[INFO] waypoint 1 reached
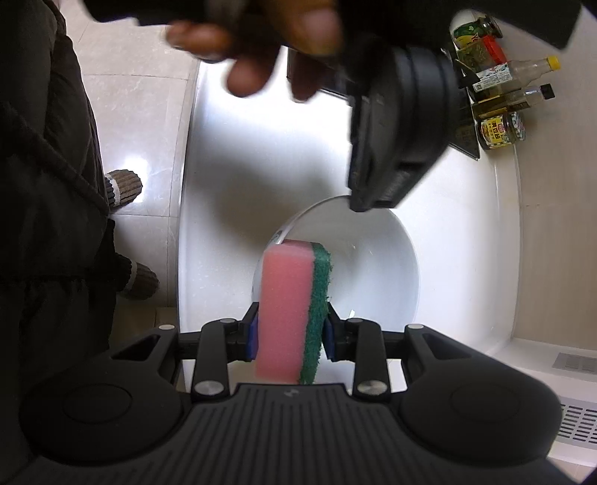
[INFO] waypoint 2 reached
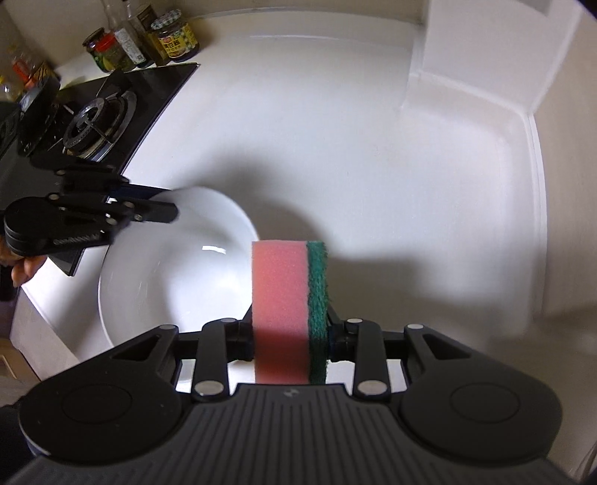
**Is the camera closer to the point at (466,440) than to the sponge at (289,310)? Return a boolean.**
True

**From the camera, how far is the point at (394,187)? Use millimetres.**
Approx. 267 mm.

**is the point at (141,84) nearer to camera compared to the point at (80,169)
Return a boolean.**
False

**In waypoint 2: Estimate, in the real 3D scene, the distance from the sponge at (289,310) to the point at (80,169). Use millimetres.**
Approx. 223 mm.

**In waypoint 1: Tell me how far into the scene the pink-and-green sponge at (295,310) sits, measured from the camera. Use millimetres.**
Approx. 113 mm.

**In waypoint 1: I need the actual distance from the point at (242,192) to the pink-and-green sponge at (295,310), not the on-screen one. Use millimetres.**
Approx. 149 mm.

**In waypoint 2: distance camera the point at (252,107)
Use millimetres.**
Approx. 342 mm.

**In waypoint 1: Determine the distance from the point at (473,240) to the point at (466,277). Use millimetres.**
Approx. 63 mm.

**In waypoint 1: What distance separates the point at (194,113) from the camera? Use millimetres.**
Approx. 216 mm.

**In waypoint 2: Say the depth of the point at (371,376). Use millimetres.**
Approx. 61 mm.

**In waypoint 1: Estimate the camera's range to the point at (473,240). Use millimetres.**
Approx. 394 mm.

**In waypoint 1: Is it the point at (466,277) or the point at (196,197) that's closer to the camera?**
The point at (196,197).

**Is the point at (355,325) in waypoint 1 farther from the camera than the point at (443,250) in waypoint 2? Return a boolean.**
False

